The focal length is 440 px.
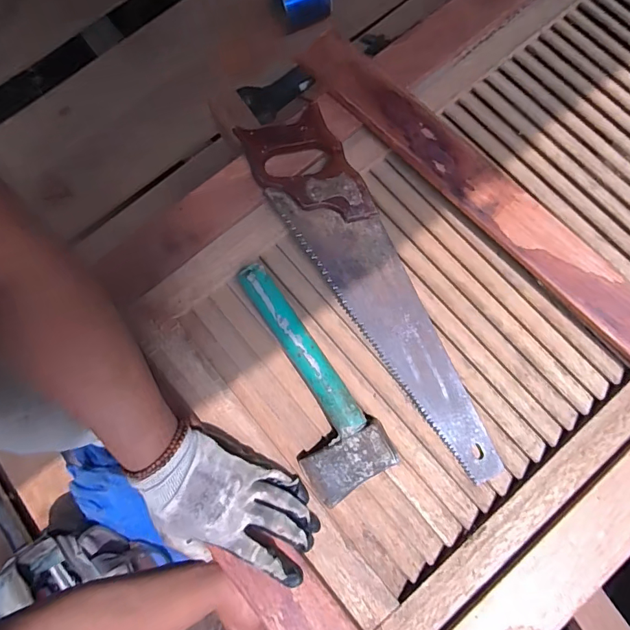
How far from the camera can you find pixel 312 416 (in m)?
0.486

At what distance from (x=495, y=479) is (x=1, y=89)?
1473 mm

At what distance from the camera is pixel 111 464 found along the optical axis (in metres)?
0.888

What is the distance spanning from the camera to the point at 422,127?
525 mm

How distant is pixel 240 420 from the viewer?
47.8 cm

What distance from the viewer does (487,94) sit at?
574 millimetres

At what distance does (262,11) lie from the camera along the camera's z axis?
1200 millimetres

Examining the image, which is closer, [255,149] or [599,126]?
[255,149]

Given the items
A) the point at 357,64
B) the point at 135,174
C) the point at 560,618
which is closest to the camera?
the point at 560,618

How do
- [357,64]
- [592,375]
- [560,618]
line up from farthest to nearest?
1. [357,64]
2. [592,375]
3. [560,618]

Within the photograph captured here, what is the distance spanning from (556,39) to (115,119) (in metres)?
1.031

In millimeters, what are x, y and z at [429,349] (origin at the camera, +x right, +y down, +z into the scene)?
(128, 39, 490)

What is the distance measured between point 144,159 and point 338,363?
893 mm

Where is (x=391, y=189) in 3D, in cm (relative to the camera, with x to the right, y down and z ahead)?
(9.6, -15.8, 55.1)

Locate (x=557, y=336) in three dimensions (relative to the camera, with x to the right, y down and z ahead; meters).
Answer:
(0.275, 0.024, 0.497)

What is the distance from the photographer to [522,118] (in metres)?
0.568

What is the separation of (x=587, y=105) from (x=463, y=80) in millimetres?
166

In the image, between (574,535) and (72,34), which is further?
(72,34)

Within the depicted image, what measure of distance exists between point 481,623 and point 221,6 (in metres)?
1.451

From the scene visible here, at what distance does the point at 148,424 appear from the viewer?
1.219 feet

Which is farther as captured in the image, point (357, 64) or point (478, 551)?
point (357, 64)

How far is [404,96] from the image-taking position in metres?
0.526

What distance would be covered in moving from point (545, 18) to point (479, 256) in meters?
0.353
